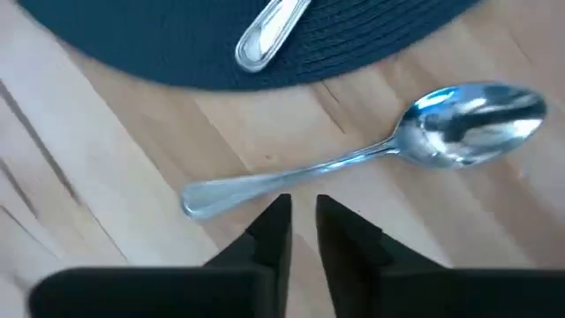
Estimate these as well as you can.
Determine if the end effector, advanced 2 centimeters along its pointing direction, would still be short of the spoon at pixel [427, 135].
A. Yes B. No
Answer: A. Yes
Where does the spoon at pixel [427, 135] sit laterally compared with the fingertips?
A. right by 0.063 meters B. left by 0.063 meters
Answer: A. right by 0.063 meters
